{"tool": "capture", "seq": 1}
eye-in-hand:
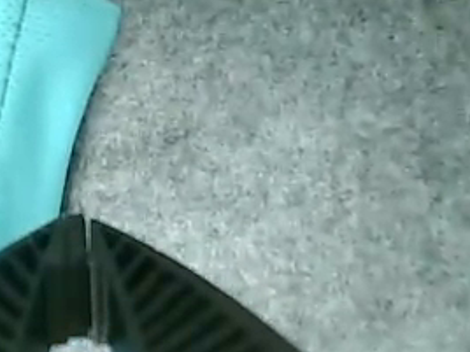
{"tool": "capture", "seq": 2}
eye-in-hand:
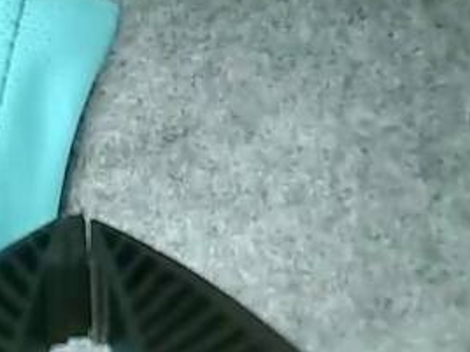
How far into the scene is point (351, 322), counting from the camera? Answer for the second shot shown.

196 millimeters

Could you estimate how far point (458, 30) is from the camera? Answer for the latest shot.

177 millimeters

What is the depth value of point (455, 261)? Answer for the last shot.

192 millimeters

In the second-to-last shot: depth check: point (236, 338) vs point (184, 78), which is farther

point (184, 78)

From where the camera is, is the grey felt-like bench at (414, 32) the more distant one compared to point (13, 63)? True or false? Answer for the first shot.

true

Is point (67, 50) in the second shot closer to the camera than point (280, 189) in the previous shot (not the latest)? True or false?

true

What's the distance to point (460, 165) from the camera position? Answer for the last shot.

186 millimeters

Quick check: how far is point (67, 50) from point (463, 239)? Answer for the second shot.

102 millimeters

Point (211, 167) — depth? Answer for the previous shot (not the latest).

184 millimeters

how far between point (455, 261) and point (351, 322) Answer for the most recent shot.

28 millimeters

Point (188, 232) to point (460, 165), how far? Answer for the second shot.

63 millimeters

